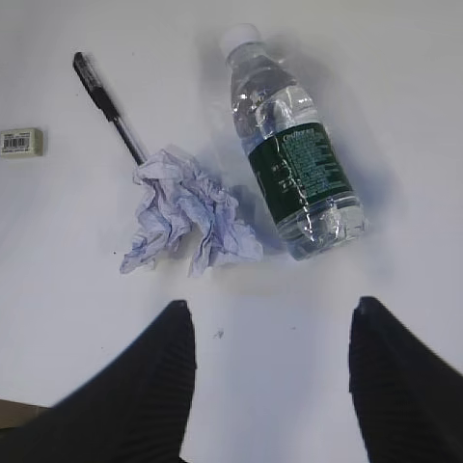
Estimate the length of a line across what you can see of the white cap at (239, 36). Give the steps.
Actual size ≈ 2.9 cm
Edges: (220, 47), (255, 29)
Apparent size = √((255 − 220)² + (47 − 29)²) = 39 px
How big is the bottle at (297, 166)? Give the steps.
Actual size ≈ 17.8 cm
Edges: (237, 25), (331, 247)
Apparent size = √((331 − 237)² + (247 − 25)²) = 241 px
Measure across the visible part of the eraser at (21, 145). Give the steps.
Actual size ≈ 2.4 cm
Edges: (21, 129), (21, 157)
Apparent size = 157 − 129 = 28 px
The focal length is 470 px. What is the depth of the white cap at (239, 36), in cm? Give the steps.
Depth = focal length × actual size / apparent size = 470 × 2.9 / 39 = 34.9 cm
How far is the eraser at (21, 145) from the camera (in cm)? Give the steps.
Depth = focal length × actual size / apparent size = 470 × 2.4 / 28 = 40.3 cm
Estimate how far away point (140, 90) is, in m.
0.40
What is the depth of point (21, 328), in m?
0.39
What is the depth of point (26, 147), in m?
0.40
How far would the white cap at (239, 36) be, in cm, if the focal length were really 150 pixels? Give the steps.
Depth = focal length × actual size / apparent size = 150 × 2.9 / 39 = 11.2 cm
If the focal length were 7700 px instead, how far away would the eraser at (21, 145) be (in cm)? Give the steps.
Depth = focal length × actual size / apparent size = 7700 × 2.4 / 28 = 660.0 cm
